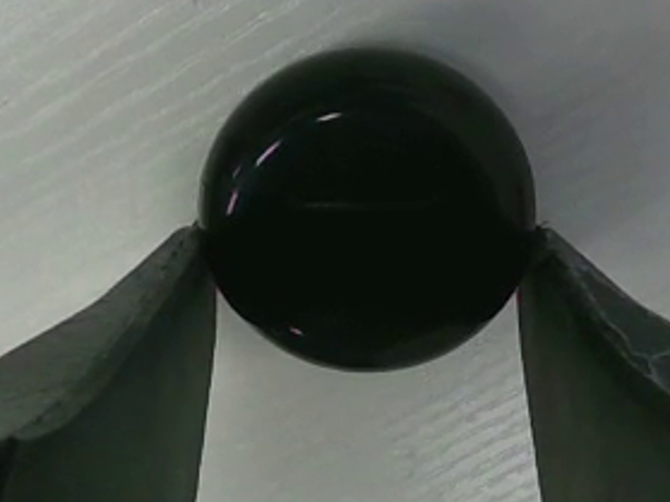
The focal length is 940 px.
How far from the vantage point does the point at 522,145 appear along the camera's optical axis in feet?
0.439

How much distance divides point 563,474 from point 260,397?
0.064 m

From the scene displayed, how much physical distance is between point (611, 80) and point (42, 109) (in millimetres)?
87

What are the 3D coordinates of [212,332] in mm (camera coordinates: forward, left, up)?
(135, 17, -11)

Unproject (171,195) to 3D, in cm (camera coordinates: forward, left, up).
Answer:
(15.0, 2.6, 0.9)

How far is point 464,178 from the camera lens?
125 mm

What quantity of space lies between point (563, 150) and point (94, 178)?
0.241 feet

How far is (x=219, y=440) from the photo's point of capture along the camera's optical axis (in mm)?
167

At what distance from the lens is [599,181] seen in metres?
0.145

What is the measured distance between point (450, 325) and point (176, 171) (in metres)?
0.049

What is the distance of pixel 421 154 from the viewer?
0.124 m

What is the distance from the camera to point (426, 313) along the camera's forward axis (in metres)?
0.133

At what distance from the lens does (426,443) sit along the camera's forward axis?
165mm

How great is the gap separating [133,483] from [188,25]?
71 millimetres

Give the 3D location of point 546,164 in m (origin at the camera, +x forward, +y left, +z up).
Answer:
(0.145, -0.033, 0.014)

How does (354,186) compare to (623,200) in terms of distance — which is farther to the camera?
(623,200)

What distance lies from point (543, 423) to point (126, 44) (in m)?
0.081

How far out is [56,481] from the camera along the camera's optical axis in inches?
2.86

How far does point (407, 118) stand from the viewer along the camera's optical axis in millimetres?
124
